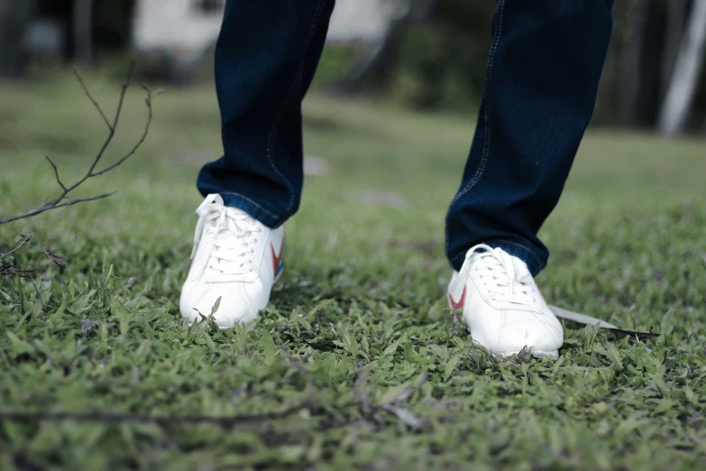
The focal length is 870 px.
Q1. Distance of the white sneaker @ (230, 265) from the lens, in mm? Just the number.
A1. 1016

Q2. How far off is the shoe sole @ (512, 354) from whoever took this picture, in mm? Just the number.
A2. 956

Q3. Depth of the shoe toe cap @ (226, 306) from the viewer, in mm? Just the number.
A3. 977

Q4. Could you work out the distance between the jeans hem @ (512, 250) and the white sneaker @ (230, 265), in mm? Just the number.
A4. 338

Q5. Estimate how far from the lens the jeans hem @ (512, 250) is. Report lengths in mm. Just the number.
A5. 1045

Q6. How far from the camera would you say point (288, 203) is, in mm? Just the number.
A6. 1079

